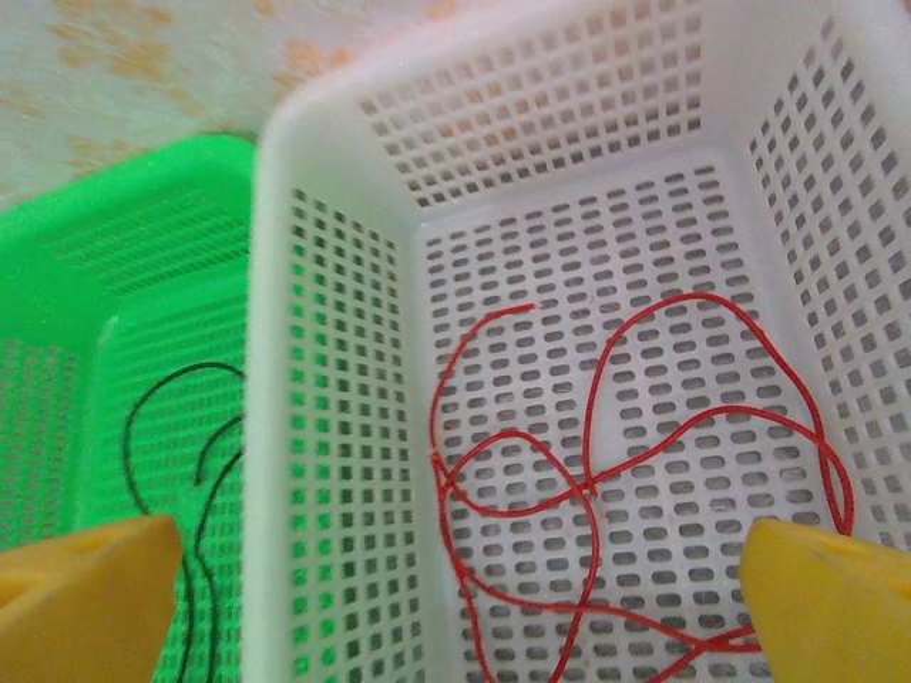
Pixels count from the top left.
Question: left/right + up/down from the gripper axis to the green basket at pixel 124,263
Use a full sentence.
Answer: The alignment correction needed for the green basket at pixel 124,263 in the end effector's frame is 23.1 cm to the left and 4.8 cm down.

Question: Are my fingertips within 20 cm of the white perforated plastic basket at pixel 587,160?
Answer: no

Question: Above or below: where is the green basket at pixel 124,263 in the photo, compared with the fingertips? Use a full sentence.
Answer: The green basket at pixel 124,263 appears above the fingertips in the photo.

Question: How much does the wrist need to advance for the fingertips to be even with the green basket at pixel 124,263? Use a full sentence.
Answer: Measured along the approach axis, the fingertips are short of the green basket at pixel 124,263 by 29.2 cm.

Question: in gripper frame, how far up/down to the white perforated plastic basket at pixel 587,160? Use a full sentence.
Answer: The up/down offset of the white perforated plastic basket at pixel 587,160 from the tool axis, in the gripper's own frame, is 2.6 cm up.

